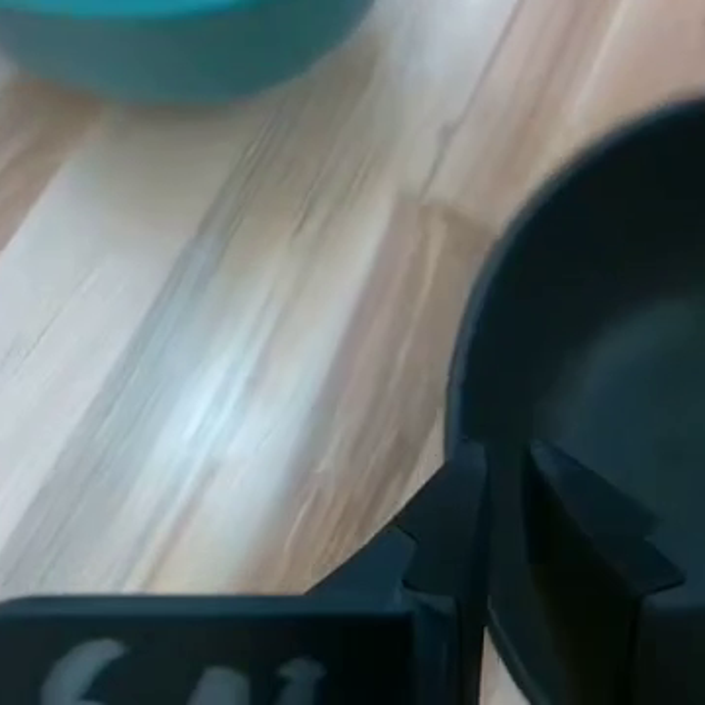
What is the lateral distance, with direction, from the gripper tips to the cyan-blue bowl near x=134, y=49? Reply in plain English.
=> Roughly 7.4 centimetres left for the cyan-blue bowl.
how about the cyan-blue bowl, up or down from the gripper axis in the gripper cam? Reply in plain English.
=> Nudge it up.
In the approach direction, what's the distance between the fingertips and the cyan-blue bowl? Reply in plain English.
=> Estimated 4.7 centimetres.
